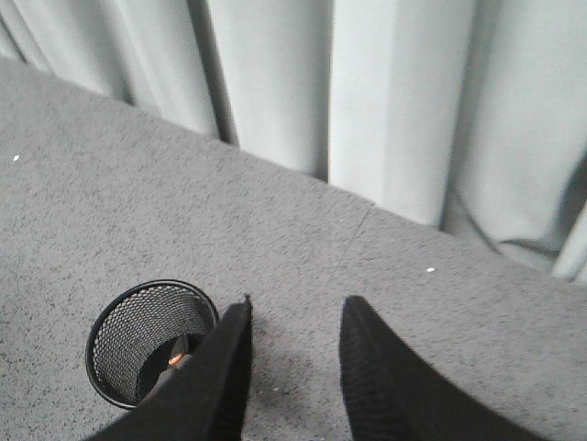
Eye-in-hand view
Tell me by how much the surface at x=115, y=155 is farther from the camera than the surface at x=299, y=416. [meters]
0.184 meters
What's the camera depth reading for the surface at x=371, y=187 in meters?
0.477 meters
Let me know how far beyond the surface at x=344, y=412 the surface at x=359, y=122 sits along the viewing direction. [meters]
0.057 meters
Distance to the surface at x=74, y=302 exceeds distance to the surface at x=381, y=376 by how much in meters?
0.350 meters
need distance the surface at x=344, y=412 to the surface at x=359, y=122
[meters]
0.250 meters
